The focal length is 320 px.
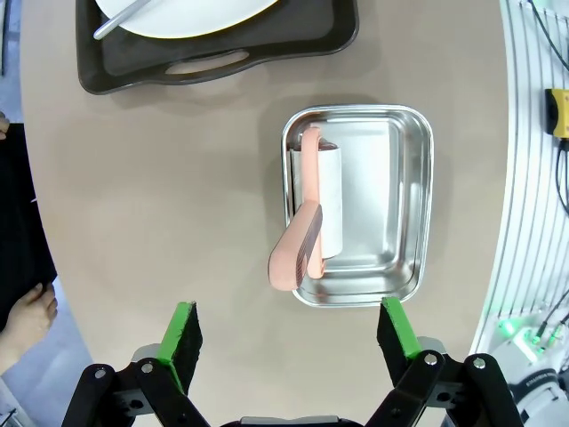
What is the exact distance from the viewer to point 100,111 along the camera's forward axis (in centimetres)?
31.4

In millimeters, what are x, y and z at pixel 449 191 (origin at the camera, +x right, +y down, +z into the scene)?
(177, -29, 314)

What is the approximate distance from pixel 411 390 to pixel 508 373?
62.7 centimetres

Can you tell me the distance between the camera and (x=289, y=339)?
390 mm

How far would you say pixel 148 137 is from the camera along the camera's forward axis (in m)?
0.321

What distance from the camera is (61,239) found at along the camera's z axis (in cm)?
37.4

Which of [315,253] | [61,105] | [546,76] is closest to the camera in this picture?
[315,253]

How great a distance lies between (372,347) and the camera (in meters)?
0.386

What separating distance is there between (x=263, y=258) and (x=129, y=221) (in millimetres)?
166

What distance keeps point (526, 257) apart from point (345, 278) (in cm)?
41.5

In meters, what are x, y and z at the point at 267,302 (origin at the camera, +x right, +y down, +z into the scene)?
(-0.019, 0.100, 0.374)

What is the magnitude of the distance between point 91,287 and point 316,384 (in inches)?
13.65

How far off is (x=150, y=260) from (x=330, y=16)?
33.6 cm

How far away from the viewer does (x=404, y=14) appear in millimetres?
259

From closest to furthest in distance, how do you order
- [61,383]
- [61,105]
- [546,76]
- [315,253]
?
1. [315,253]
2. [61,105]
3. [546,76]
4. [61,383]

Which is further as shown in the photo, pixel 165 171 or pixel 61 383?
pixel 61 383

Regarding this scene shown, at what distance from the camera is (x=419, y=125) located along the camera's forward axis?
0.255m

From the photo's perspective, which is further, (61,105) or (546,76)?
(546,76)

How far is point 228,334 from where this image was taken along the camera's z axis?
39.6 cm

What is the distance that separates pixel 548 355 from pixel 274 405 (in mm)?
544

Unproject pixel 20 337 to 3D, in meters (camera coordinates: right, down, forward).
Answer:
(-0.491, 0.221, 0.428)

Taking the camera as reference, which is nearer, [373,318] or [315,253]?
[315,253]

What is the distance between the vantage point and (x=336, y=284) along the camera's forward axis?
12.97 inches
